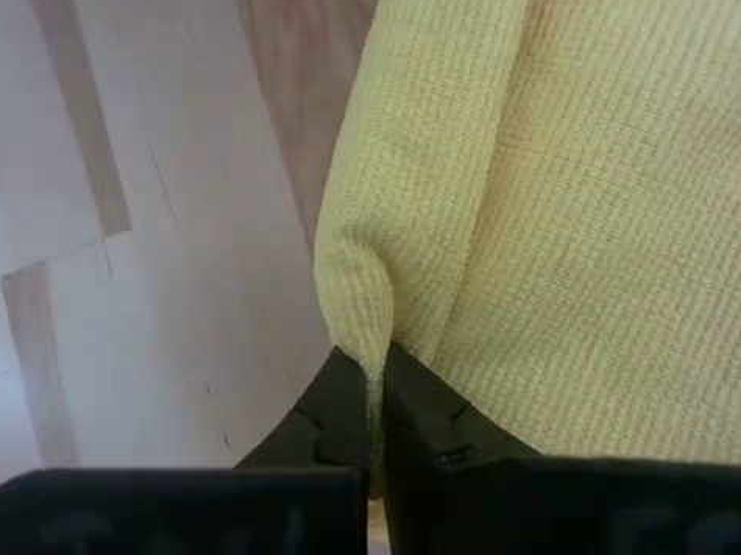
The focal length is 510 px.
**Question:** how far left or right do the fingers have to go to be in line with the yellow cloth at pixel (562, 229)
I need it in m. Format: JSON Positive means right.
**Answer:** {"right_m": 0.042}

